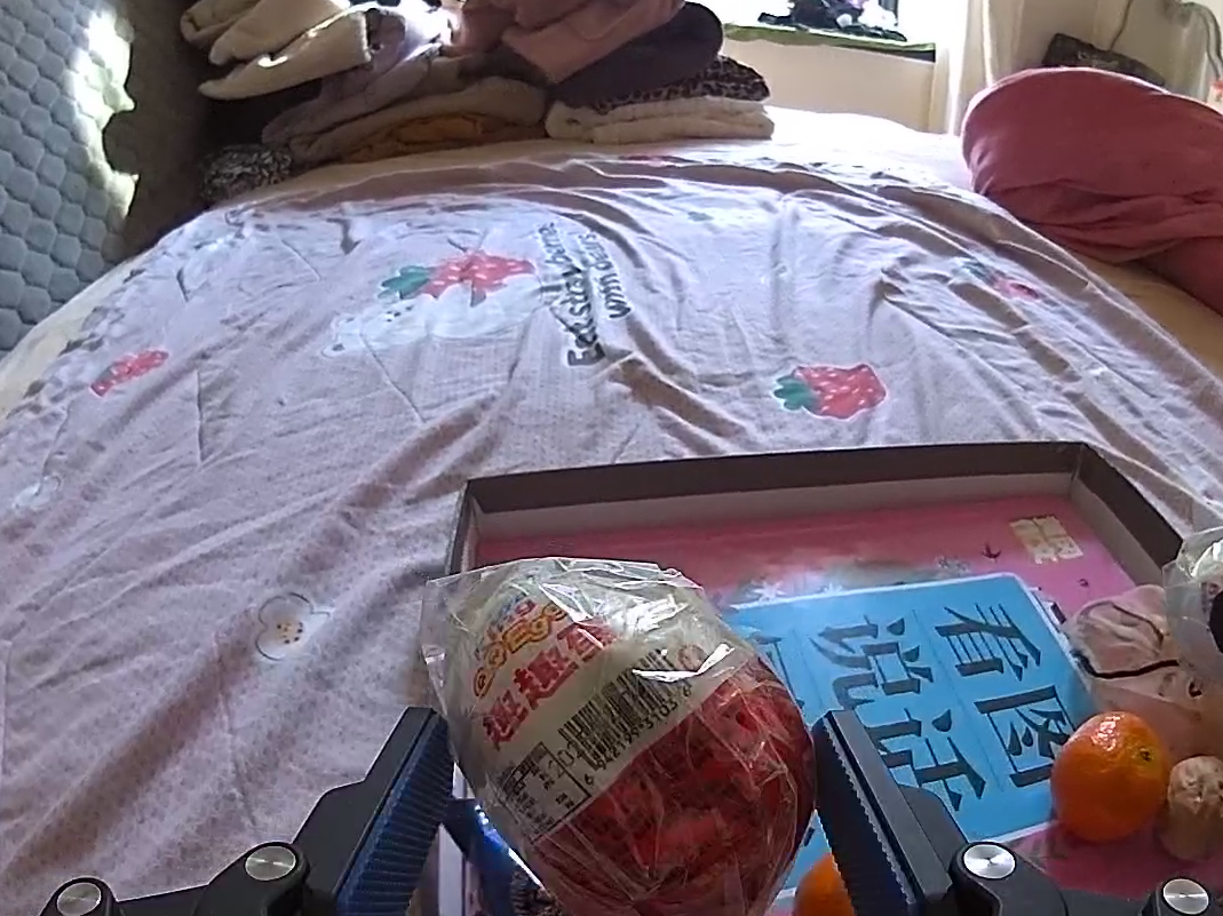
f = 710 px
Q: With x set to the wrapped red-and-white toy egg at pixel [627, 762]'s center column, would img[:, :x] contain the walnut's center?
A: no
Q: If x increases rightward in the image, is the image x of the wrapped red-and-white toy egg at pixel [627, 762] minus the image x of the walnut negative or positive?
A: negative
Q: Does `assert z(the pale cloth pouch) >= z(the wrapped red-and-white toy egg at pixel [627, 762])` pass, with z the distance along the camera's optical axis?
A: yes
